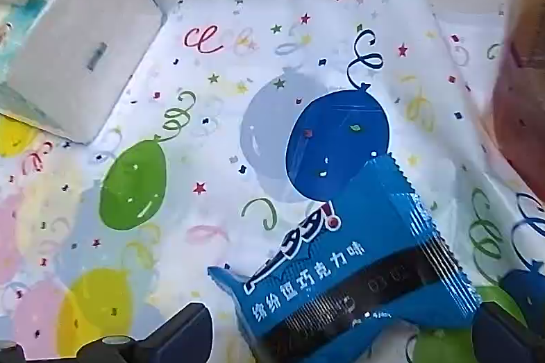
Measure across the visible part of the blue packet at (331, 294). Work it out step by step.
True span ≈ 7.5 cm
Edges: (248, 343), (438, 232)
Span in the image = √((438 − 248)² + (343 − 232)²) = 220 px
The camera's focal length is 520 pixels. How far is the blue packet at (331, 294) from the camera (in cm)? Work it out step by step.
Distance = focal length × true span / span in the image = 520 × 7.5 / 220 = 17.7 cm
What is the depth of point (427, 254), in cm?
17.1
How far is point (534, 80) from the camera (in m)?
0.138
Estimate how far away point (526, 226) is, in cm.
17.0
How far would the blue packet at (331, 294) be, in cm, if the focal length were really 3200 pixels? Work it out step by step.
Distance = focal length × true span / span in the image = 3200 × 7.5 / 220 = 109.1 cm
